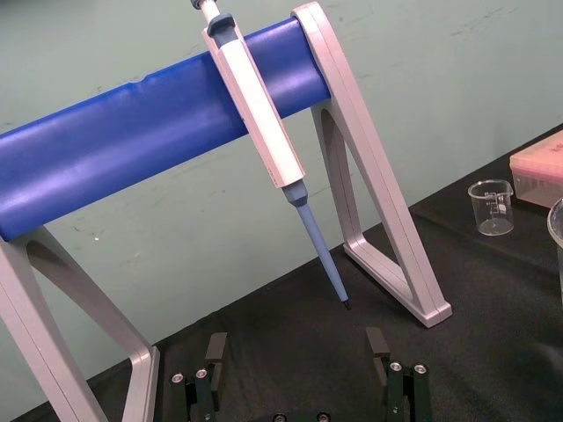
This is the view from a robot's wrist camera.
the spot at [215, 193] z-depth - 656 millimetres
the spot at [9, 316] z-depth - 236 millimetres
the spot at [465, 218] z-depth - 366 millimetres
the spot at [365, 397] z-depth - 241 millimetres
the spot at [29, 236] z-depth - 269 millimetres
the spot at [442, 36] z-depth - 702 millimetres
